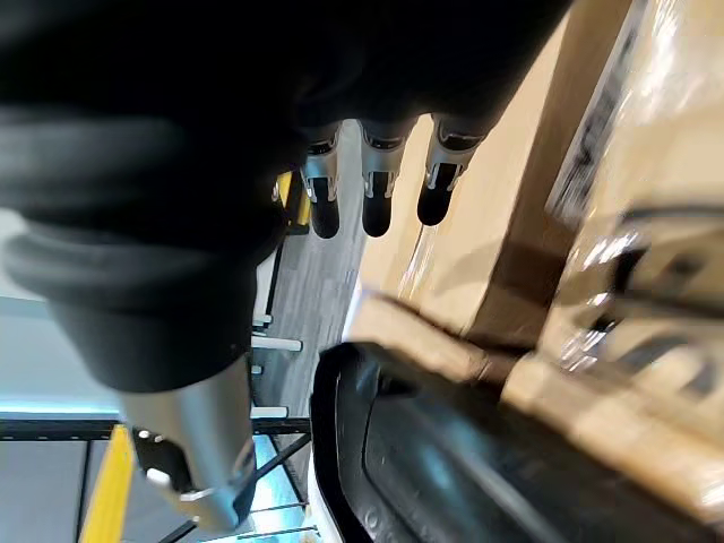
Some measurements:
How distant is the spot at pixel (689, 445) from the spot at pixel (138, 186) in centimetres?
Around 19.0 cm.

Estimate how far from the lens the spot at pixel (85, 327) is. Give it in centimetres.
Around 7.0 cm.

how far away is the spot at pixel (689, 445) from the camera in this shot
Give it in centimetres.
Around 12.4 cm.

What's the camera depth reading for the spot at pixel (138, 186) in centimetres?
Around 5.3 cm.

